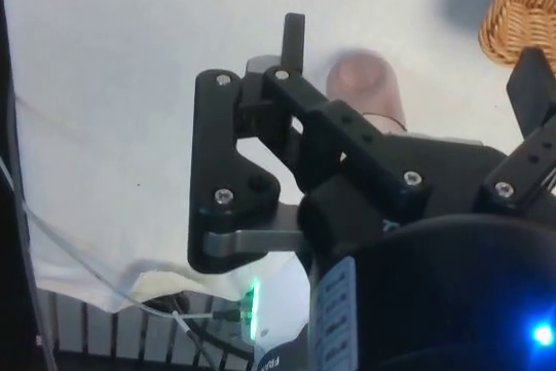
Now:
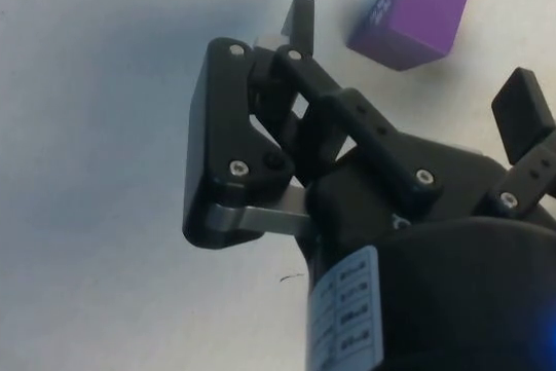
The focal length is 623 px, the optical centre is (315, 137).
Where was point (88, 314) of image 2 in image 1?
[138, 108]
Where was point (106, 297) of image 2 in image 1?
[148, 93]
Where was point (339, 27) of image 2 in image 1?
out of view
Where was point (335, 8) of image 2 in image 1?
out of view
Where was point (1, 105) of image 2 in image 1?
out of view
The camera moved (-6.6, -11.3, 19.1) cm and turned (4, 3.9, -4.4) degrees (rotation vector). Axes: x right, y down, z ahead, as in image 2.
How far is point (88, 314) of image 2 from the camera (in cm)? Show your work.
In image 1: (138, 108)
Lens distortion: small
With the camera's turn undone = (138, 108) rotated by (-4, -3.9, 4.4) degrees = (93, 136)
Disparity in y = 136 − 314 = -178 px
Pixels from centre = 136 − 137 = -1 px
Depth = (focal length × move down − pixels from centre × move ahead) ÷ disparity = (623 × (-11.3) − (-1) × 19.1) ÷ (-178) = (-7039.9 − (-19.1)) ÷ (-178) = -7020.8 ÷ (-178) = 39.4 cm
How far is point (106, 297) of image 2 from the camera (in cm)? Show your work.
In image 1: (148, 93)
Lens distortion: small
With the camera's turn undone = (148, 93) rotated by (-4, -3.9, 4.4) degrees = (105, 122)
Disparity in y = 122 − 297 = -175 px
Pixels from centre = 122 − 137 = -15 px
Depth = (focal length × move down − pixels from centre × move ahead) ÷ disparity = (623 × (-11.3) − (-15) × 19.1) ÷ (-175) = (-7039.9 − (-286.5)) ÷ (-175) = -6753.4 ÷ (-175) = 38.6 cm
